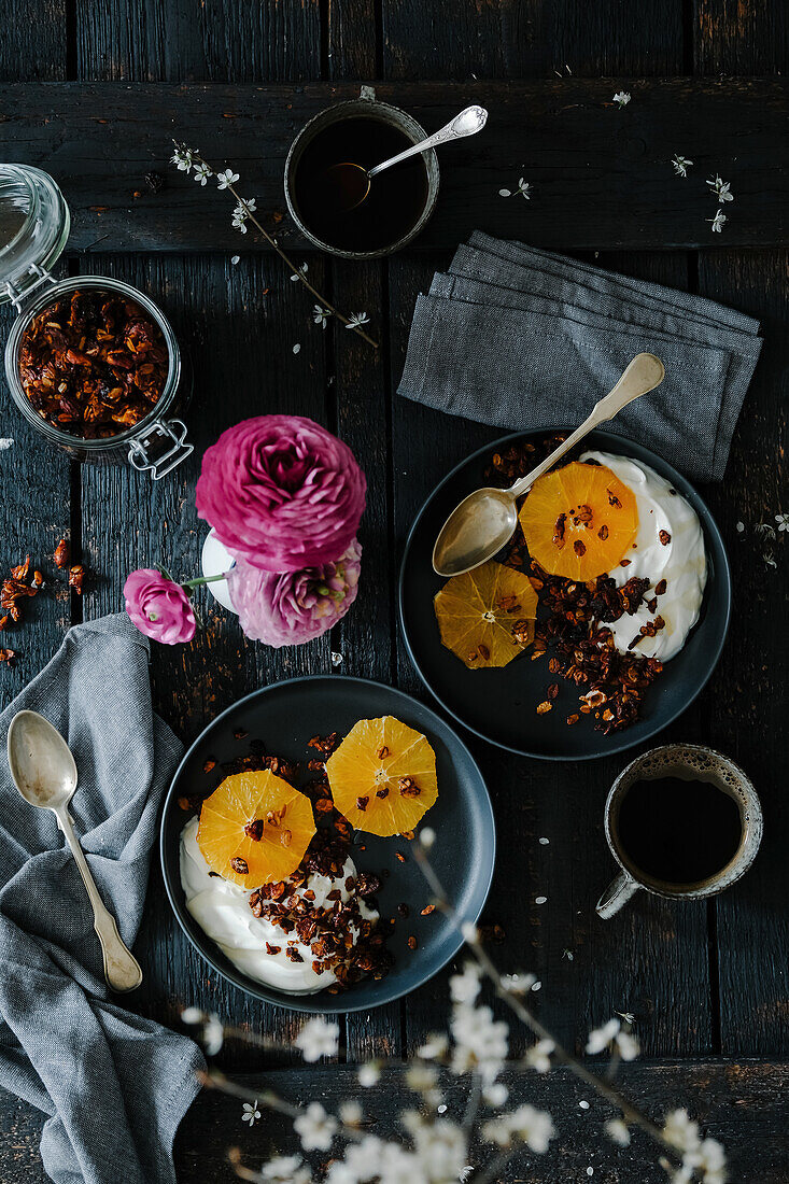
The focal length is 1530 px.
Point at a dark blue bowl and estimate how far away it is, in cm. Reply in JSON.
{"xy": [400, 881], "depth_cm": 99.9}
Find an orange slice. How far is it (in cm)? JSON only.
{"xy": [383, 776], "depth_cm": 97.7}
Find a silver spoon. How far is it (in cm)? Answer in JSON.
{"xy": [56, 794], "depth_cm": 97.6}
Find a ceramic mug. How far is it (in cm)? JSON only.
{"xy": [684, 771], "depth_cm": 98.5}
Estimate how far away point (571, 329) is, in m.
1.00
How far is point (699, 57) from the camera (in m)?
1.02
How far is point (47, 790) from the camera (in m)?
0.97
